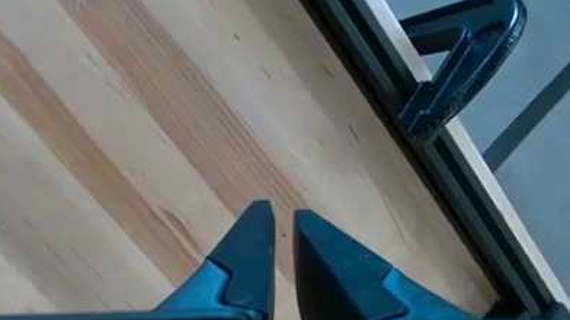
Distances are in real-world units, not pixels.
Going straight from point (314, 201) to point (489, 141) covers 134 cm.
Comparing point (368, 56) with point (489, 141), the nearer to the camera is point (368, 56).
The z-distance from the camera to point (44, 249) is 20 cm.
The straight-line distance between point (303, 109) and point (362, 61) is 4 cm.
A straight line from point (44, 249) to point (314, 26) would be 17 cm long.
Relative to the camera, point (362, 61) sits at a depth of 25 cm.
